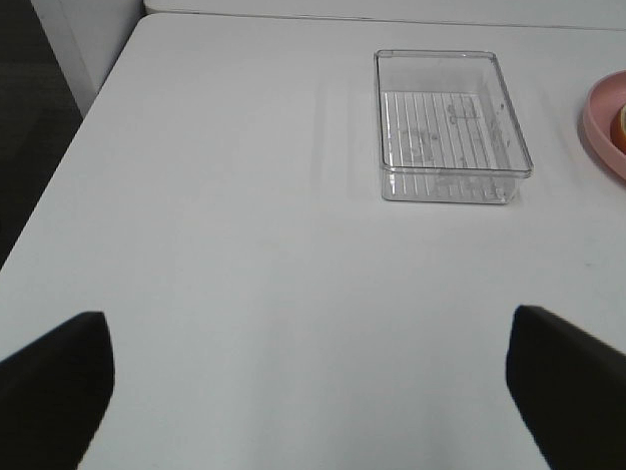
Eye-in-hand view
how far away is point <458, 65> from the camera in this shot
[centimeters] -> About 55.6 centimeters
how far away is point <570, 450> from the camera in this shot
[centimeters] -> About 10.0 centimeters
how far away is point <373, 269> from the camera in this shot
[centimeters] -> About 42.6 centimeters
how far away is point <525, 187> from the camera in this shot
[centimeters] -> About 48.9 centimeters
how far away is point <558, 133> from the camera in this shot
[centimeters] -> About 53.8 centimeters
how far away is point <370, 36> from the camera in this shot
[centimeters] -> About 65.3 centimeters
